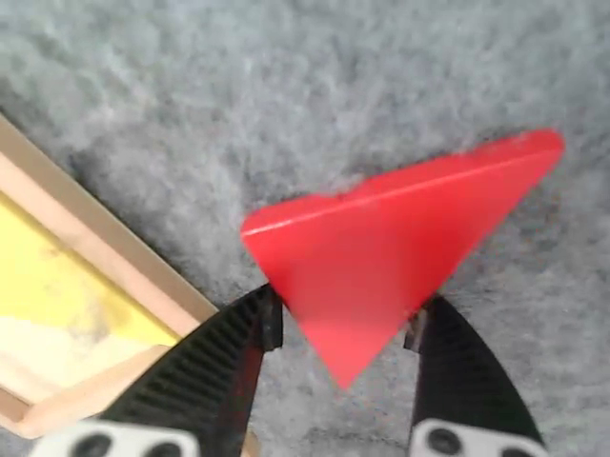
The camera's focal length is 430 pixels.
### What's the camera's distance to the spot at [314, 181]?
About 10.0 cm from the camera.

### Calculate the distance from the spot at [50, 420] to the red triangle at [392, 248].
Around 15.3 cm.

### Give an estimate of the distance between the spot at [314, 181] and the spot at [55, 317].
That's roughly 9.1 cm.

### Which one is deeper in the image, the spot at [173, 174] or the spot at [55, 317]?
the spot at [55, 317]

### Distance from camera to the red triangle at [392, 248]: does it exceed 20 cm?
No.

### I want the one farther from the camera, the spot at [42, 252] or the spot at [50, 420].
I'd go with the spot at [50, 420].

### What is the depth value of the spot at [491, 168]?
Depth: 8.8 cm.

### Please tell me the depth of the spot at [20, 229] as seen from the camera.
I'd say 10.8 cm.

